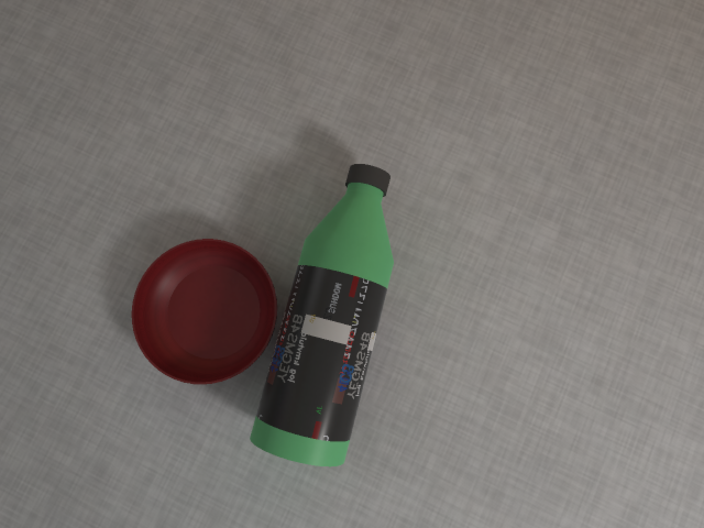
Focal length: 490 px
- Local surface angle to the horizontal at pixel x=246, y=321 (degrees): 0
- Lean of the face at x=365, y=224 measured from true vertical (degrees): 59
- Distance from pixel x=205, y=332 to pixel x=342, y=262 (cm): 12.5
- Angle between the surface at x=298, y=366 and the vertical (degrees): 71
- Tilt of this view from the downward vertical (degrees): 9
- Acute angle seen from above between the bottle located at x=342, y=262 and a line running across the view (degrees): 76
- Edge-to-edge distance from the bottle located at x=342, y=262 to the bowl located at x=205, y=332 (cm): 0.5
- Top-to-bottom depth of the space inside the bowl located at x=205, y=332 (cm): 2.3
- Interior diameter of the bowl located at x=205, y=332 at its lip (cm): 9.8
